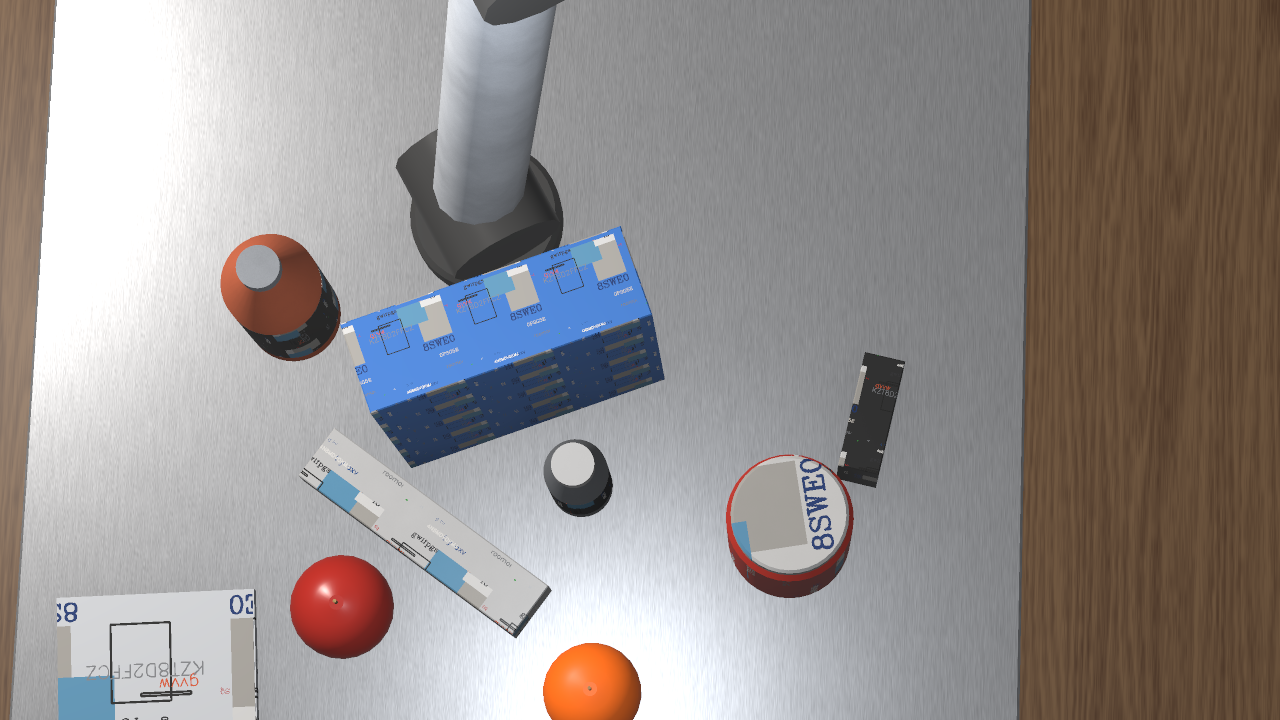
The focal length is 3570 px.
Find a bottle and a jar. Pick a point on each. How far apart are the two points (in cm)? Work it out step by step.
Bottle: pixel (280, 297), depth ≈ 244.3 cm
Jar: pixel (789, 525), depth ≈ 241.8 cm
Difference in the image plane ≈ 38.1 cm
Depth difference = 244.3 - 241.8 = 2.5 cm
Straight-line distance = √(difference in the image plane² + depth difference²) = √(38.1² + 2.5²) = 38.2 cm
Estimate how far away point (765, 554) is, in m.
2.42
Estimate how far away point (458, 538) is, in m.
2.53
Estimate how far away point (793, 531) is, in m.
2.42
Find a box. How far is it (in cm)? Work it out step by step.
Location: (425, 533)
Edges: (317, 452), (533, 613)
Span in pixels = √((533 - 317)² + (613 - 452)²) = 269 px
Actual span ≈ 19.4 cm
Distance from the camera = focal length × actual span / span in pixels = 3570 × 19.4 / 269 = 257.5 cm
